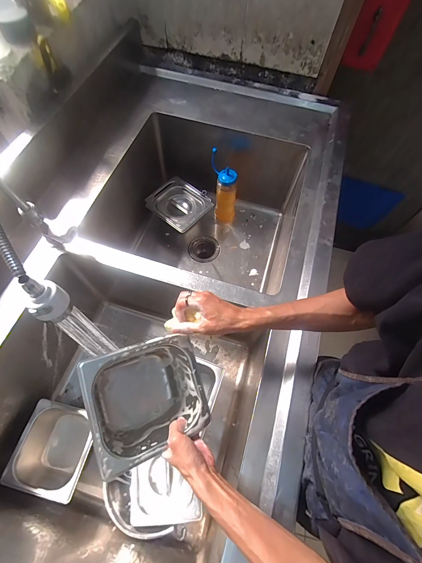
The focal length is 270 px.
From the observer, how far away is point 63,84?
67.1 centimetres

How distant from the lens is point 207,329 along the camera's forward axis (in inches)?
16.47

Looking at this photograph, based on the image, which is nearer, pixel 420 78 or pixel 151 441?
pixel 151 441

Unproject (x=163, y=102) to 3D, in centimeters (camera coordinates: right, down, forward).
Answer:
(-14.7, -55.7, 83.0)

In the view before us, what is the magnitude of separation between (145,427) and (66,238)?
39.8cm

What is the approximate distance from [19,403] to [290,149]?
97.6 cm

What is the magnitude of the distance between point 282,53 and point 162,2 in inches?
14.51

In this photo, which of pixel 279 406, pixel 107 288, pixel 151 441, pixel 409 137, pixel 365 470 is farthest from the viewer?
pixel 409 137

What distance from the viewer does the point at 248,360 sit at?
2.643 ft

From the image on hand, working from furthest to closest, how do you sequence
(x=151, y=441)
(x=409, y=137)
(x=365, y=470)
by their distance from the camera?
1. (x=409, y=137)
2. (x=151, y=441)
3. (x=365, y=470)

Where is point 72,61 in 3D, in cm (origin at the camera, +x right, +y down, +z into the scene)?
(-35.3, -56.1, 68.4)

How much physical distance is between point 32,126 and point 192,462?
771mm

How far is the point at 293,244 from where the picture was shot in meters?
0.62

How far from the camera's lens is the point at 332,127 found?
31.58 inches

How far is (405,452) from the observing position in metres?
0.20

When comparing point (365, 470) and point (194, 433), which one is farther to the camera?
point (194, 433)

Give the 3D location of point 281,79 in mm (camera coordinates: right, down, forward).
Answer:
(222, -635, 843)

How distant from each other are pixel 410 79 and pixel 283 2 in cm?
47.1

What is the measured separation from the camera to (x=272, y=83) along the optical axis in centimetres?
85.2

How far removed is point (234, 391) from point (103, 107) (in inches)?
34.32

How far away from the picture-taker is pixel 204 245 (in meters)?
1.05

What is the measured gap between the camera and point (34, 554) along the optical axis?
43.9 cm

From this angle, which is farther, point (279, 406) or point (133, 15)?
point (133, 15)
